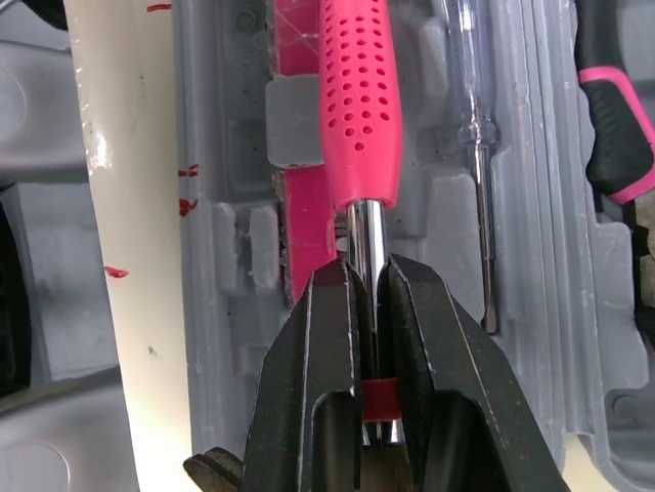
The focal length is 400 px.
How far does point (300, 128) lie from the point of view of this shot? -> Seen from the camera, point (300, 128) lies at a depth of 12.5 centimetres.
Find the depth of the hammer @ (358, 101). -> The distance from the camera to the hammer @ (358, 101) comes out to 9.6 centimetres.
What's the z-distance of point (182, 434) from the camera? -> In this image, the depth of point (182, 434) is roughly 14.7 centimetres.
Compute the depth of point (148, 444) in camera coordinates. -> Looking through the camera, point (148, 444) is about 14.9 centimetres away.
